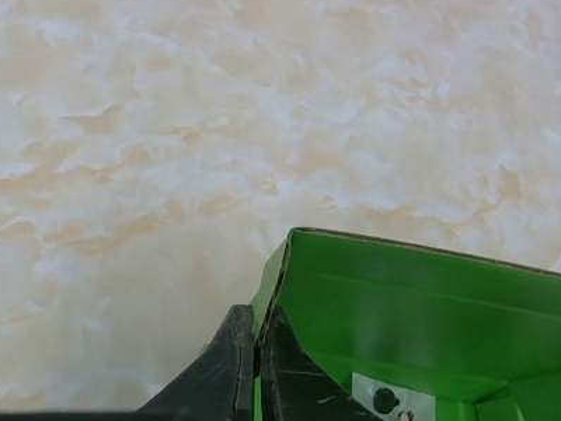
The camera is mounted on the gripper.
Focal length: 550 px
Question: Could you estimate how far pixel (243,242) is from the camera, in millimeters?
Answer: 241 millimetres

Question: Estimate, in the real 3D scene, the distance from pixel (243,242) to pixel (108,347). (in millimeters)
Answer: 73 millimetres

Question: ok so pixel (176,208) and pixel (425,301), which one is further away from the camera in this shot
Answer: pixel (176,208)

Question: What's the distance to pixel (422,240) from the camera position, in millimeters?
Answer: 268 millimetres

